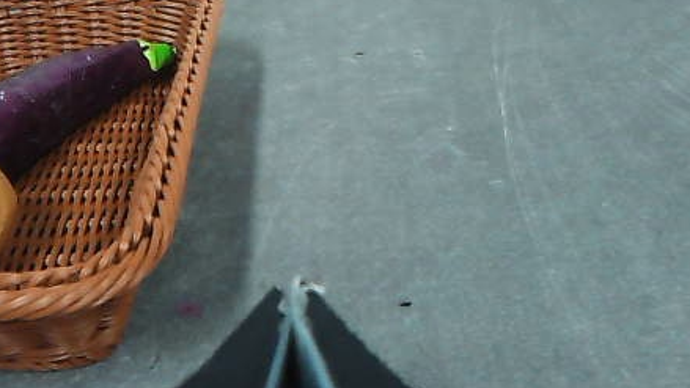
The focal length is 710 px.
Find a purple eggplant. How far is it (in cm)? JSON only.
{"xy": [16, 120], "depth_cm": 33.2}
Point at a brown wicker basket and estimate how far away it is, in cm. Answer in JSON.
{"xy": [101, 200], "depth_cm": 33.8}
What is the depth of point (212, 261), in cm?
31.8
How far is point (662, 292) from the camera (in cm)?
29.5
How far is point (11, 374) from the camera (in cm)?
26.7
